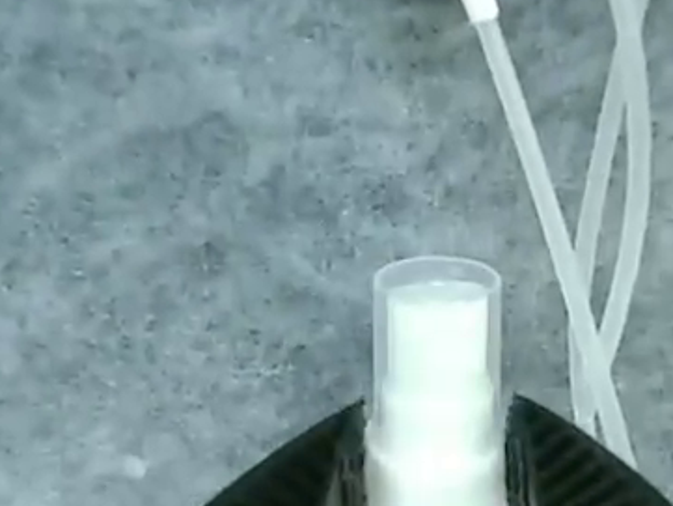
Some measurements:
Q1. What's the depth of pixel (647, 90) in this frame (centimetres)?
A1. In camera coordinates, pixel (647, 90) has a depth of 12.4 cm.

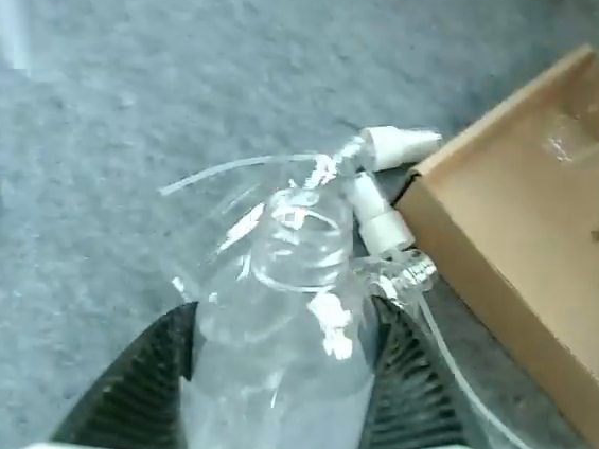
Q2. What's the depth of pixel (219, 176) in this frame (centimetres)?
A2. In camera coordinates, pixel (219, 176) has a depth of 24.2 cm.

